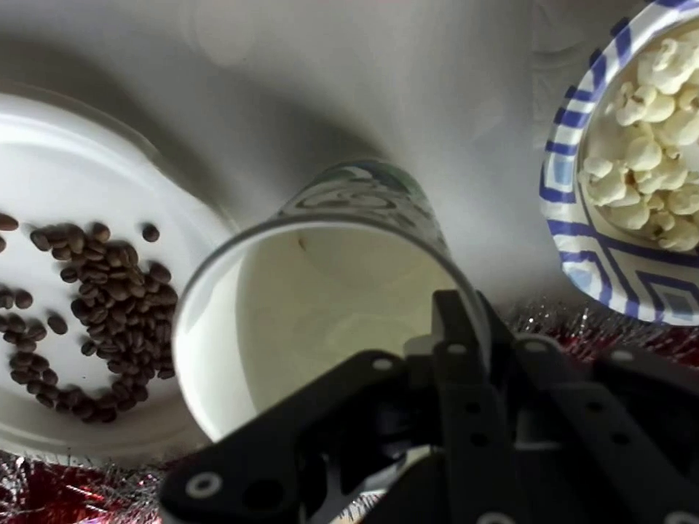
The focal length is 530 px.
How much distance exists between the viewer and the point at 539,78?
0.218 metres

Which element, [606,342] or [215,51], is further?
[606,342]

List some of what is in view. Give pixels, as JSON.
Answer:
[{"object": "cup", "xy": [320, 309]}]

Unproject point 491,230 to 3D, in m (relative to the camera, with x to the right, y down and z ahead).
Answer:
(0.068, -0.015, 0.254)

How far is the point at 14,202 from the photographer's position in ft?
0.849

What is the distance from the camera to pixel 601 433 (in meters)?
0.089

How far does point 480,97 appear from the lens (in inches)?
8.81

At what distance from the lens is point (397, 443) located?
0.123 m

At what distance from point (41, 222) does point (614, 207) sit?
26.6 centimetres

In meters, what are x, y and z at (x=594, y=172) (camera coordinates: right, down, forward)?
(0.097, -0.035, 0.208)

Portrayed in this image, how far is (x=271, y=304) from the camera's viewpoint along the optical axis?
0.188 m

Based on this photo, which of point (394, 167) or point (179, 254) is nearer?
point (394, 167)

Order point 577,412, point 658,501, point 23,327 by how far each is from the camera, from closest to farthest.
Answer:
point 658,501, point 577,412, point 23,327

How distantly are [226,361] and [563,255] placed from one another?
13.5 centimetres

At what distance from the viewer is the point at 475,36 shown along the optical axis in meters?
0.212

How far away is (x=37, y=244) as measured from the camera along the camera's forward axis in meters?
0.264

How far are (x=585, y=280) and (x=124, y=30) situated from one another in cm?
21.4

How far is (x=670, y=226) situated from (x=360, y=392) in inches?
7.35
